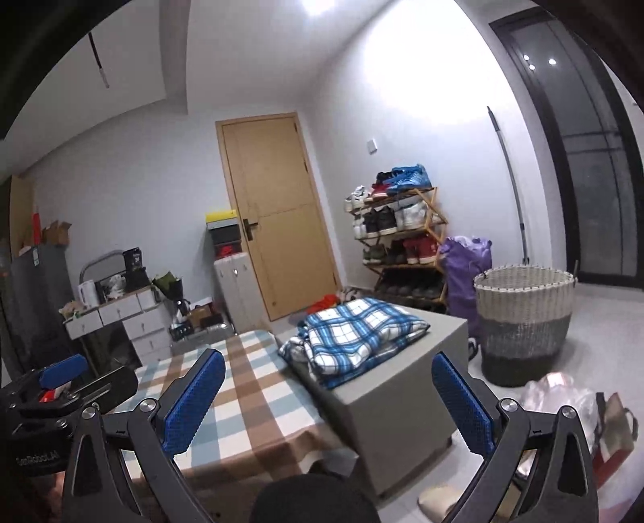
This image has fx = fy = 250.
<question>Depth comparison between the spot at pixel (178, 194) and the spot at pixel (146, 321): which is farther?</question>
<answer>the spot at pixel (178, 194)</answer>
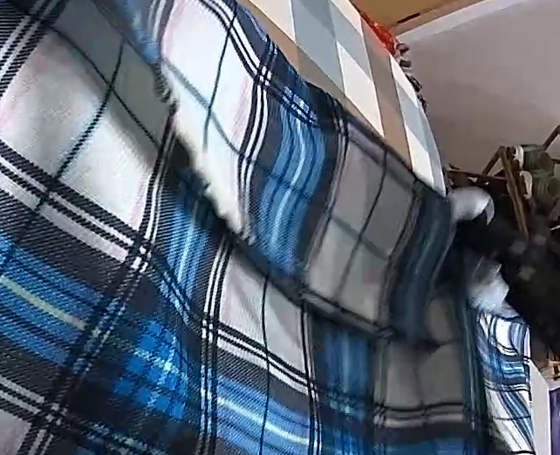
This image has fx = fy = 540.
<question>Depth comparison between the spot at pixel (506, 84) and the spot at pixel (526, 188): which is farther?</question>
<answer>the spot at pixel (506, 84)</answer>
